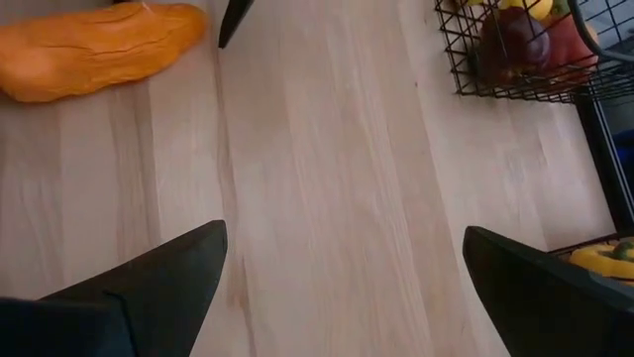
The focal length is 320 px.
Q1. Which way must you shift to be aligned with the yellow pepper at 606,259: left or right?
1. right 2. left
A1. 1.

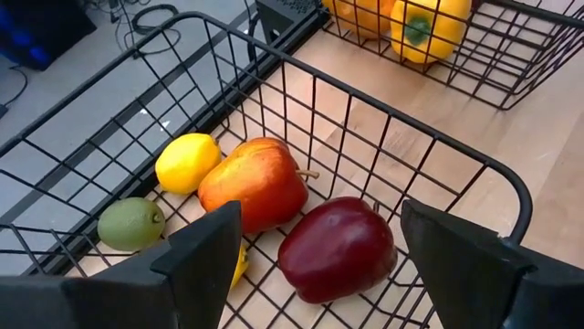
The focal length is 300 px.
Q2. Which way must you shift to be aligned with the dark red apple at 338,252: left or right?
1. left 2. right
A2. 2.

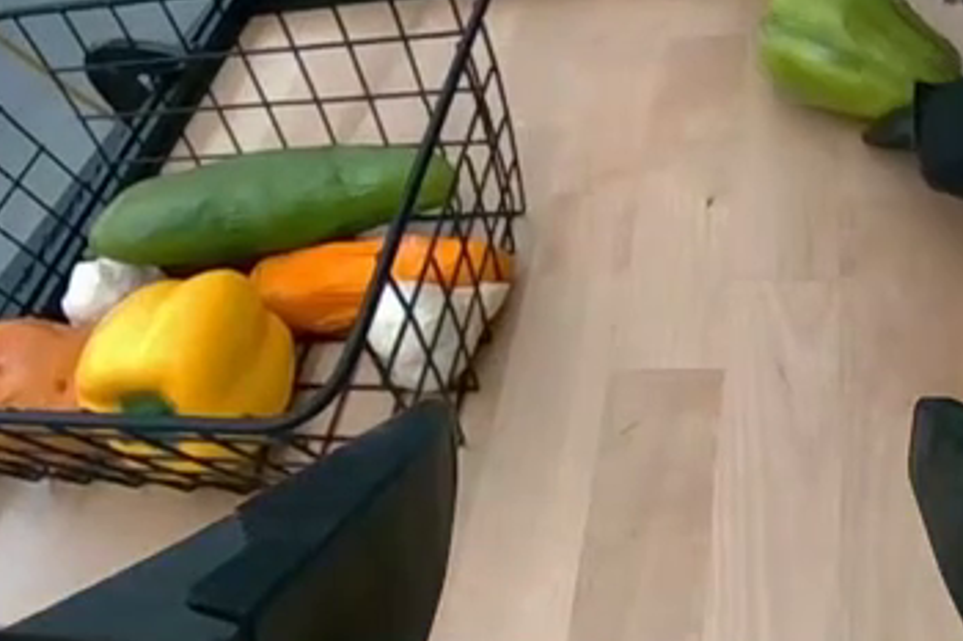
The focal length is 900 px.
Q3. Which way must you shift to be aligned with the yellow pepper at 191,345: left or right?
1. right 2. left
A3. 2.

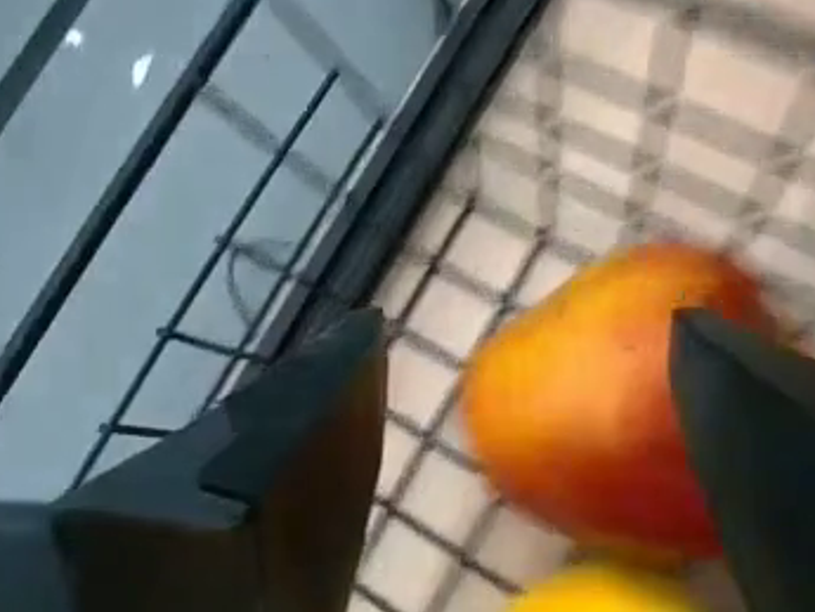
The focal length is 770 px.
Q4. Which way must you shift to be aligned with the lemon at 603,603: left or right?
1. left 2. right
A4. 2.

